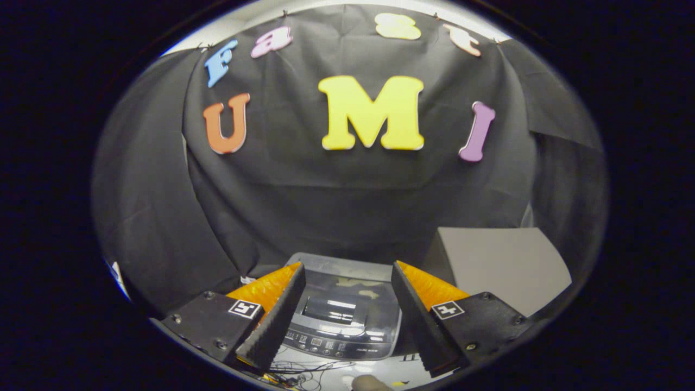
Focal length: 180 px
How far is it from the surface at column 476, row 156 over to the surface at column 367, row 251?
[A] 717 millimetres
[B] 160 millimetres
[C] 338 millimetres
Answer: A
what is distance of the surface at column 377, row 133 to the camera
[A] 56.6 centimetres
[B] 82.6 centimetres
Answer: A
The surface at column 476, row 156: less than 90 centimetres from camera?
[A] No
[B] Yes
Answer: B
